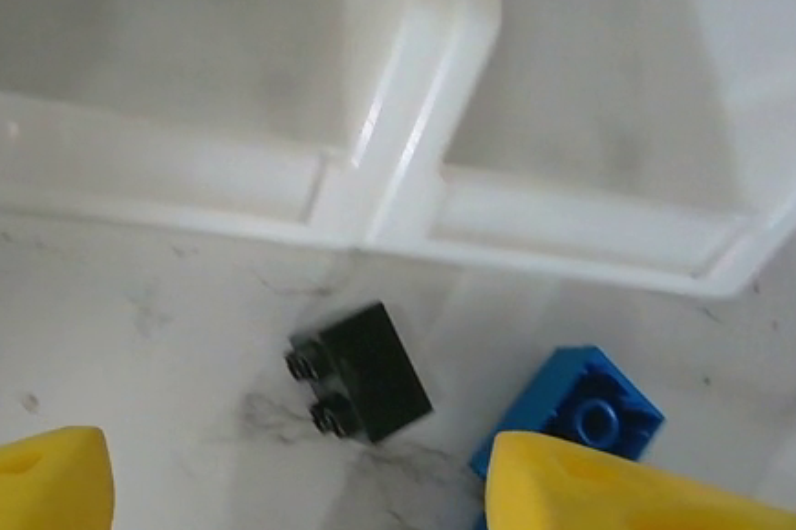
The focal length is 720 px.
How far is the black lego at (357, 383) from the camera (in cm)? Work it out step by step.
Actual size ≈ 3.2 cm
Edges: (330, 323), (384, 439)
Size in the image = √((384 − 330)² + (439 − 323)²) = 128 px
Distance = focal length × actual size ÷ size in the image = 720 × 3.2 ÷ 128 = 18.0 cm
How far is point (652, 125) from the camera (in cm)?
24.9
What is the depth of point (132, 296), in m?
0.198
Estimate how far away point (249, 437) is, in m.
0.200
